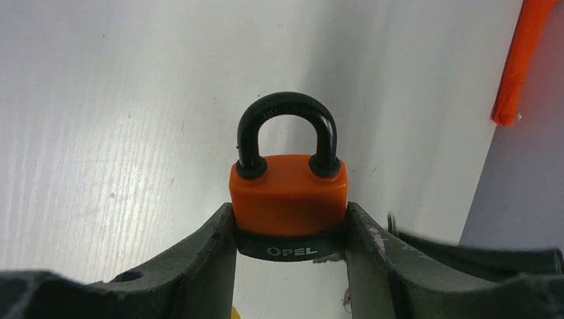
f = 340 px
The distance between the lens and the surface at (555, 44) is 0.654 metres.
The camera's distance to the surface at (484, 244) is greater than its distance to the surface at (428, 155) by 0.213 metres.
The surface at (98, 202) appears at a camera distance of 0.238 metres.
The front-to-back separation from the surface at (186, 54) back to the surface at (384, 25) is 0.122 metres.
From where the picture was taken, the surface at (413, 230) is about 0.537 metres away.
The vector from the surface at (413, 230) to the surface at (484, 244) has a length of 0.307 metres.
